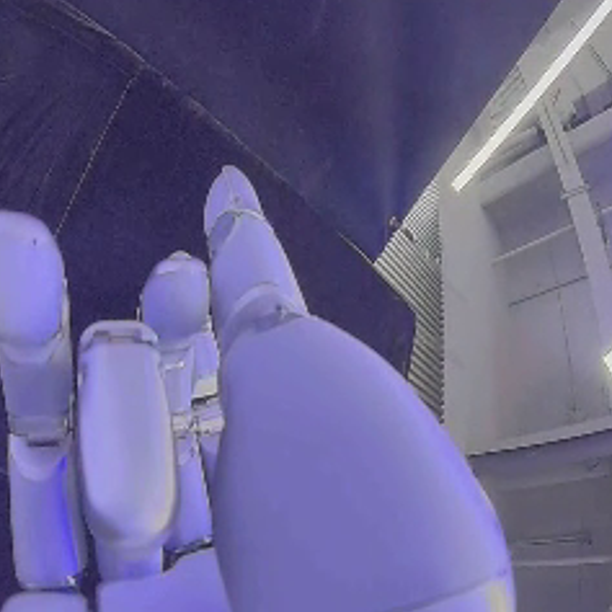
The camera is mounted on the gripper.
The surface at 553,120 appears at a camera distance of 229.7 cm.
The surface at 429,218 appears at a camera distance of 199.6 cm.
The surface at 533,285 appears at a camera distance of 246.5 cm.
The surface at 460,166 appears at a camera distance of 250.0 cm.
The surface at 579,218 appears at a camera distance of 193.9 cm.
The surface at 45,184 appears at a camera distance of 60.0 cm.
